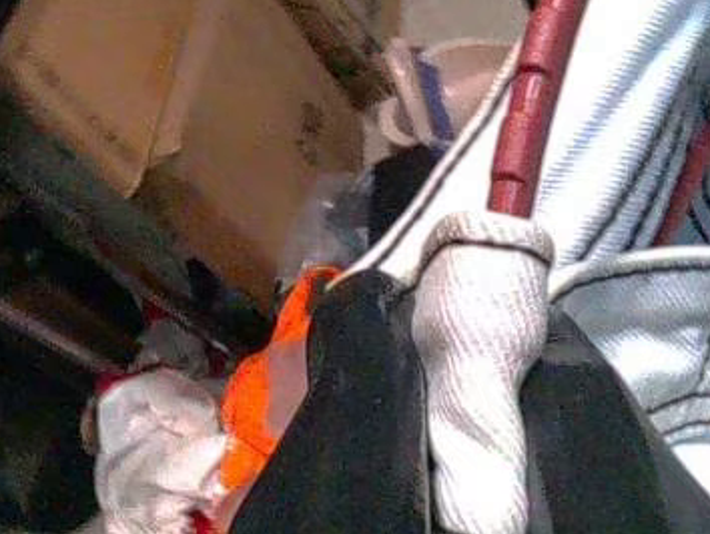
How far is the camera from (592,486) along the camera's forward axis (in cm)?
6.5

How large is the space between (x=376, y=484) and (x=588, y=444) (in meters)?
0.018

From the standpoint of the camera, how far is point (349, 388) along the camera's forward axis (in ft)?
0.242

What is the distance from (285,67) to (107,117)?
344 millimetres

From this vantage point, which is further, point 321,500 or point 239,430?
point 239,430

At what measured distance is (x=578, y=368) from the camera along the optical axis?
76mm

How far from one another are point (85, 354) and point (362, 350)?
1.056 meters

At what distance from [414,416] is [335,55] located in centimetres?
127.6

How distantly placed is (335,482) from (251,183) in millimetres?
948

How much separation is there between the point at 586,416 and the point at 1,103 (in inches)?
29.99

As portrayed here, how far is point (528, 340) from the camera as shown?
0.076m

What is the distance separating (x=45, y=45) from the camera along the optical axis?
32.41 inches

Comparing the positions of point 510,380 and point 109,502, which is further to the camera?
point 109,502

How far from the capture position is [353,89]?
134.5 centimetres

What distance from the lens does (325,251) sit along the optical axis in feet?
3.304

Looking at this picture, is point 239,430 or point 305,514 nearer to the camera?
point 305,514

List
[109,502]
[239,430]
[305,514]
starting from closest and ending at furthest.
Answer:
[305,514]
[239,430]
[109,502]

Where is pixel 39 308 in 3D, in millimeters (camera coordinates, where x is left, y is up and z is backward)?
(384, -49, -1010)

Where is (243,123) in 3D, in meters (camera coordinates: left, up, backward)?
(0.137, 0.178, -1.013)

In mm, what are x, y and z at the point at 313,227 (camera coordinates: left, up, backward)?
(51, 50, -1036)

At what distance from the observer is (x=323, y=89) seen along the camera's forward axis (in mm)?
1234

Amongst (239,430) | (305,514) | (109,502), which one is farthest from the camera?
(109,502)

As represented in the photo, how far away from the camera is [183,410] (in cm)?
100.1
